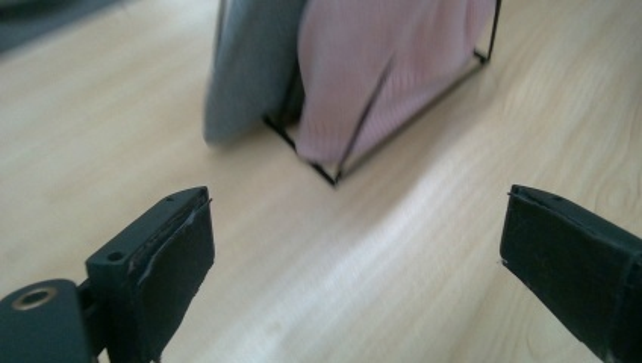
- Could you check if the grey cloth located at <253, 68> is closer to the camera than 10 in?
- Yes
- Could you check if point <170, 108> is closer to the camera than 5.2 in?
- No
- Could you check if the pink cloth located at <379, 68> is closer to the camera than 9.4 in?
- Yes
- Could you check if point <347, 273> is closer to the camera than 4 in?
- No
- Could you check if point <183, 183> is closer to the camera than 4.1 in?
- No
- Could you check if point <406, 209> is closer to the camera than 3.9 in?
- No
